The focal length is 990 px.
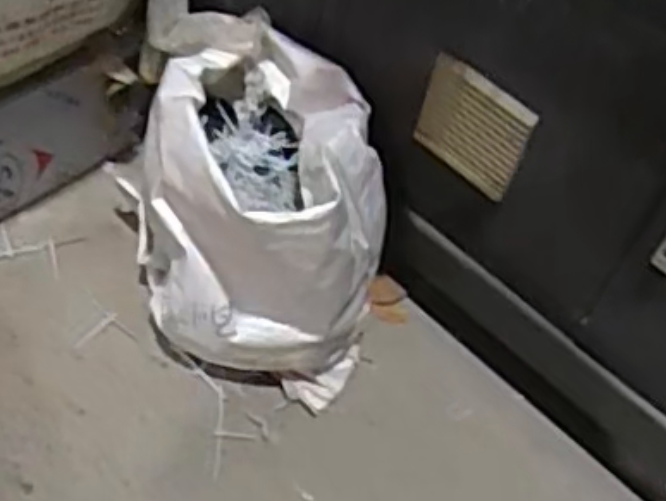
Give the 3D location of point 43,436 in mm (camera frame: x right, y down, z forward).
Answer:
(-398, 256, 1348)

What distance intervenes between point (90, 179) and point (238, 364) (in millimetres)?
445

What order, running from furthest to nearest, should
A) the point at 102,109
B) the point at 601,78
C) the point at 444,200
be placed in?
1. the point at 102,109
2. the point at 444,200
3. the point at 601,78

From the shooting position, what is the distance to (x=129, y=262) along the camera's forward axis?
59.05 inches

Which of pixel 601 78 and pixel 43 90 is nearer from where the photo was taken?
pixel 601 78

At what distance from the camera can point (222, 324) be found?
4.356ft

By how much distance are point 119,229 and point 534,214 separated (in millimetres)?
653

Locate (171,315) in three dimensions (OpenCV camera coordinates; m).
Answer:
(-0.220, 0.089, 1.335)

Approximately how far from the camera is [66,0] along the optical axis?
1213 millimetres

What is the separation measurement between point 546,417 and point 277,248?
0.518 metres

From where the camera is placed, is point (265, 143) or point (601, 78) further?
point (265, 143)

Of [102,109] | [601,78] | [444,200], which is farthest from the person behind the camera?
[102,109]

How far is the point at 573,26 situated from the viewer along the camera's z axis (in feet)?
3.450

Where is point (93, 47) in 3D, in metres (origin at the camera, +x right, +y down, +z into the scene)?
(-0.354, -0.301, 1.424)

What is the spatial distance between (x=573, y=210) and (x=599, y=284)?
4.32 inches

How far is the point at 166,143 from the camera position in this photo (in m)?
1.238

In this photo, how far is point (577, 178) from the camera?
3.995 ft

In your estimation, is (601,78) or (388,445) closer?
(601,78)

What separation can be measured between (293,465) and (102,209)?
1.694 ft

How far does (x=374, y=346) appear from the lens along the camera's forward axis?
1503mm

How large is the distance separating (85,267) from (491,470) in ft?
2.198

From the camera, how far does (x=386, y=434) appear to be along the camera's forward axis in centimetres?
144.0

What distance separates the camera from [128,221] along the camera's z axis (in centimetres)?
156.1
